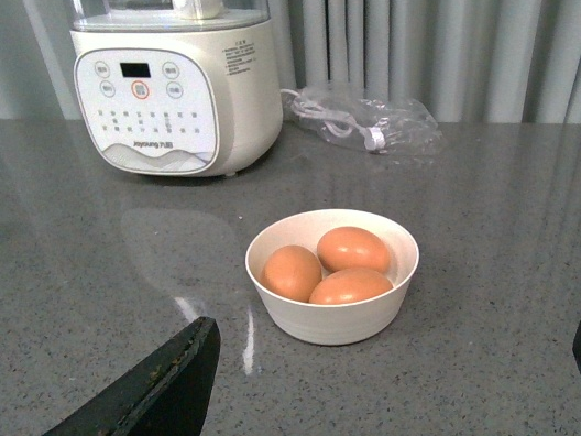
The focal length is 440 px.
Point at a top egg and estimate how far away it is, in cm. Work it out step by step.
Pixel: (348, 247)
Edge pixels: (317, 248), (388, 250)
Size in pixels = sqrt((388 - 317)^2 + (250 - 248)^2) = 71 px
Physical size: about 5.4 cm
Distance from the camera = focal length * physical size / size in pixels = 440 * 5.4 / 71 = 33.5 cm
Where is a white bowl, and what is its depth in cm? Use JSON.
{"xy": [355, 322], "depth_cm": 27.0}
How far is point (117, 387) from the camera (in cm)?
7.6
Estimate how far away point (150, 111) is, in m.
0.447
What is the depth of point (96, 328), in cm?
30.2
